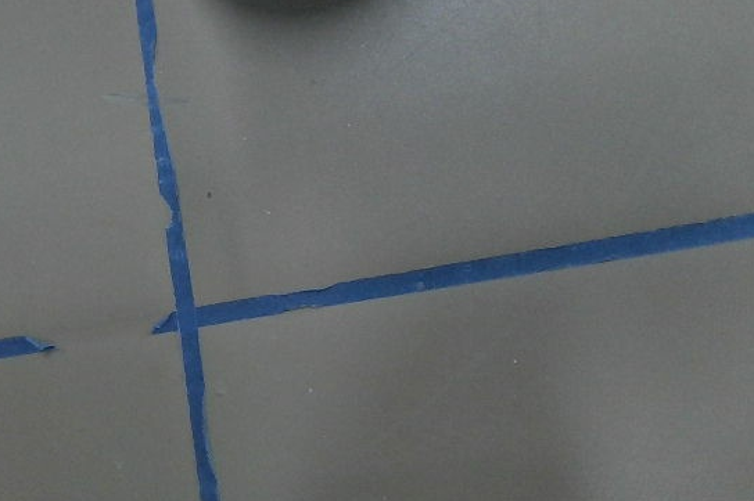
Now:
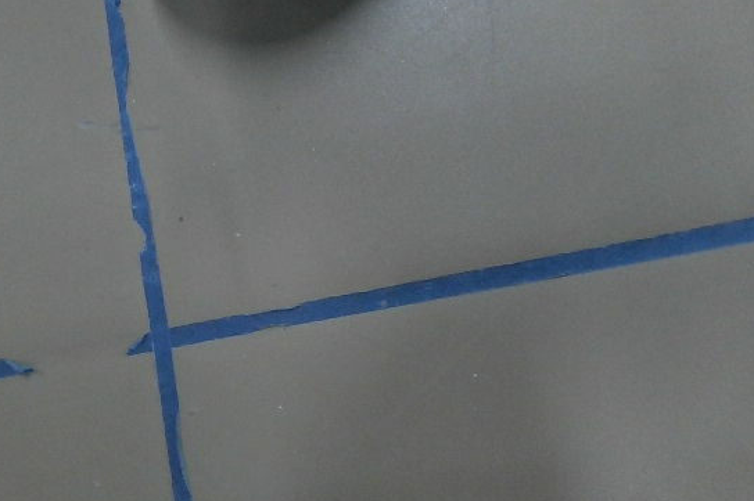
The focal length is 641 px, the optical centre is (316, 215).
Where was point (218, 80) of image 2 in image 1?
[250, 53]
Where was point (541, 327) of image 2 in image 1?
[584, 312]
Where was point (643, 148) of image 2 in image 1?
[696, 129]
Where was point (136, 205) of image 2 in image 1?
[162, 180]
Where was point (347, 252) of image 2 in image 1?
[382, 232]
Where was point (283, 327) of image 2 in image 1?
[314, 308]
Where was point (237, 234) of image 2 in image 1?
[268, 212]
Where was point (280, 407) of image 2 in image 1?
[310, 390]
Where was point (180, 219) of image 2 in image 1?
[209, 195]
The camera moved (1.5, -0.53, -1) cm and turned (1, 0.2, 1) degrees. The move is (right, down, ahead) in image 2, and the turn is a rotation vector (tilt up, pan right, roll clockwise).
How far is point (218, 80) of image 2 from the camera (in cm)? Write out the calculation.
In image 1: (250, 53)
Lens distortion: small
Without the rotation = (250, 53) rotated by (-1, -0.2, -1) degrees = (245, 66)
Shift in x = 245 - 218 = 27 px
Pixels from centre = 245 - 316 = -71 px
Depth = (focal length * move right - pixels from centre * move ahead) / shift = (641 * 1.5 - (-71) * (-1)) / 27 = (961.5 - 71) / 27 = 890.5 / 27 = 33.0 cm
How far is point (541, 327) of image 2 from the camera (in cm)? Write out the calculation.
In image 1: (584, 312)
Lens distortion: small
Without the rotation = (584, 312) rotated by (-1, -0.2, -1) degrees = (584, 319)
Shift in x = 584 - 541 = 43 px
Pixels from centre = 584 - 316 = 268 px
Depth = (focal length * move right - pixels from centre * move ahead) / shift = (641 * 1.5 - 268 * (-1)) / 43 = (961.5 - (-268)) / 43 = 1229.5 / 43 = 28.6 cm
